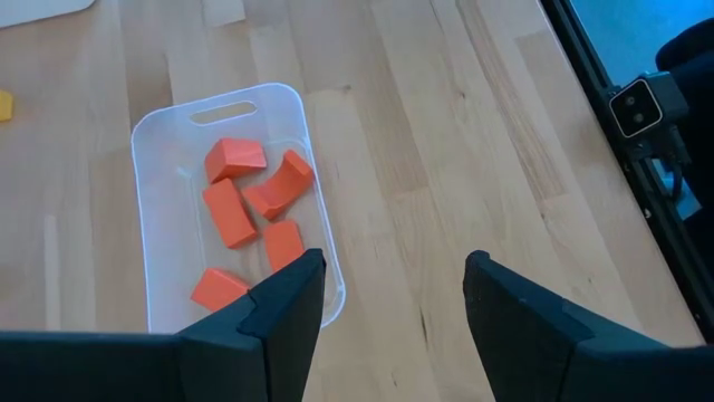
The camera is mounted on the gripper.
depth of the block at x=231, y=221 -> About 33.3 centimeters.
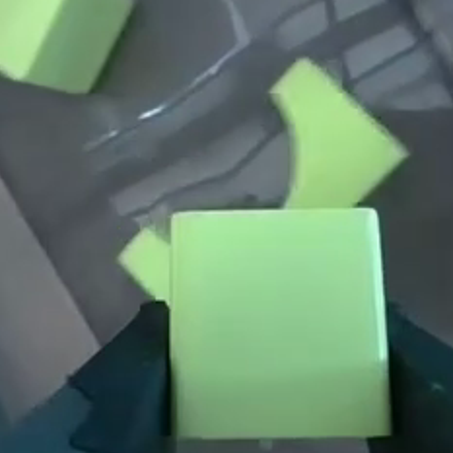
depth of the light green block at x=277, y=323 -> About 8.7 centimeters.
